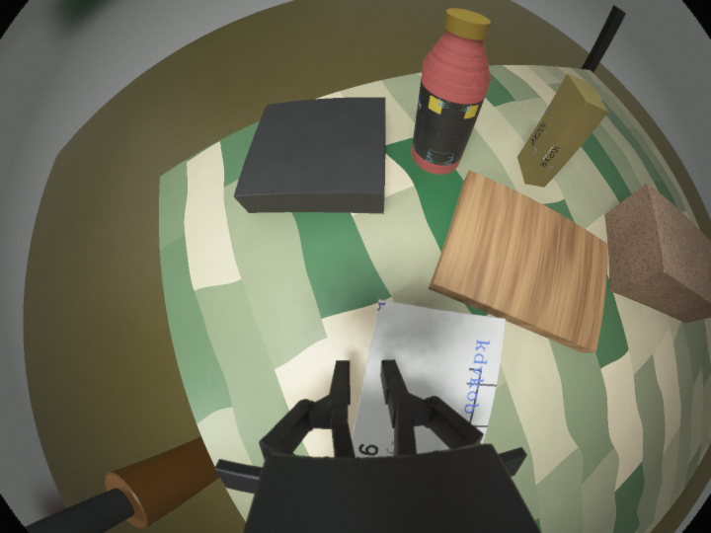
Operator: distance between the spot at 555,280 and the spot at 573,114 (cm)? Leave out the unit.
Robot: 14.6
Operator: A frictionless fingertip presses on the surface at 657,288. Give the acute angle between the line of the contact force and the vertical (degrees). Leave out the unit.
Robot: 90
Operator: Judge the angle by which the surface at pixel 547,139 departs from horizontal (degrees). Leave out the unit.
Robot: 90
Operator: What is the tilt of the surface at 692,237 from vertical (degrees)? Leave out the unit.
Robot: 90
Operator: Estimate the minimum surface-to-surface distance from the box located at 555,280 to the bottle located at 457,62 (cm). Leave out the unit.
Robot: 1.6
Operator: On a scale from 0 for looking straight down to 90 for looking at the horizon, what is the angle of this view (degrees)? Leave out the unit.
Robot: 17
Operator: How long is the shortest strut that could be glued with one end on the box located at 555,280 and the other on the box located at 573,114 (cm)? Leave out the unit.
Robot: 3.5
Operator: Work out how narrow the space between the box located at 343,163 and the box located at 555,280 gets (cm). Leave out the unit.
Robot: 6.1
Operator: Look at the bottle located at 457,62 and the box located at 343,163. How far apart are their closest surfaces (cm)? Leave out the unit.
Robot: 2.8
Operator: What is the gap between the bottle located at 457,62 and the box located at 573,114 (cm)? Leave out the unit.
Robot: 7.5
